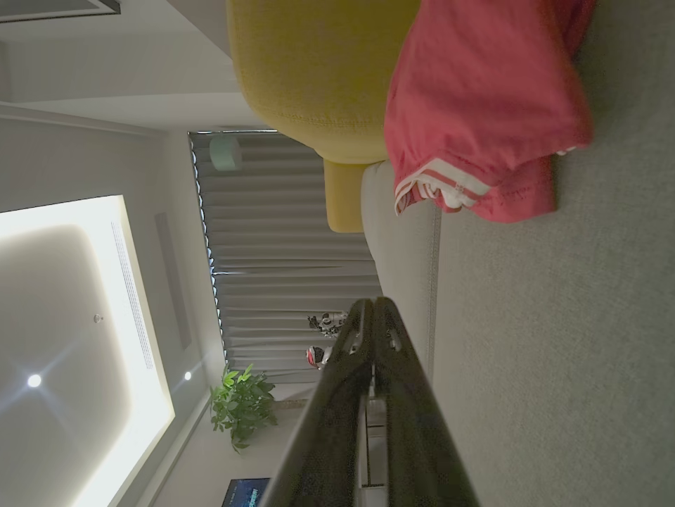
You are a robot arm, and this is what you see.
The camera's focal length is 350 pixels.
the depth at the grey couch seat at x=623, y=353, in centimeters? Just the number.
=> 13.3
Work out how far pixel x=590, y=222 is from the camera's viewpoint. Report lengths in centimeters. Just the number.
=> 15.3
Is pixel x=207, y=84 out past 100cm from the camera?
=> Yes
camera to pixel x=290, y=113 distance pls
Report lengths in centimeters. Just the number.
=> 57.0
What depth does the camera see pixel x=588, y=89 at, in centimeters? Just the number.
=> 15.5
